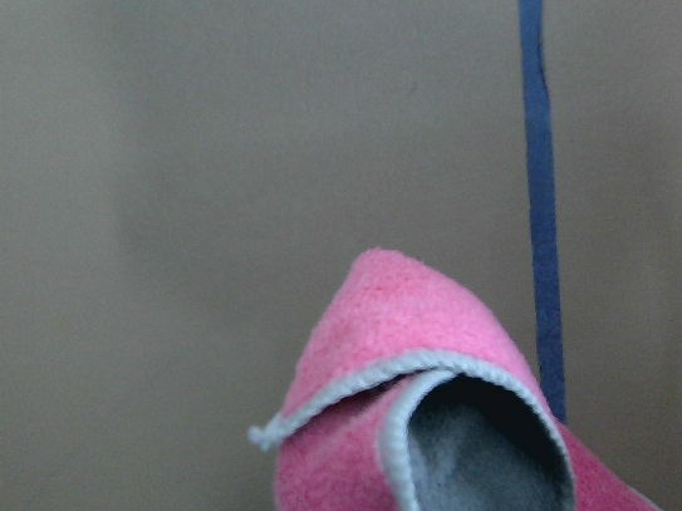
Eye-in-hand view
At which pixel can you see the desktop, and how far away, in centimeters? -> (182, 192), 24cm
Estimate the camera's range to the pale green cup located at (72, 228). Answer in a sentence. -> I don't see any pale green cup in this image.
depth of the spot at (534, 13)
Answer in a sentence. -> The photo places the spot at (534, 13) at a depth of 22cm.
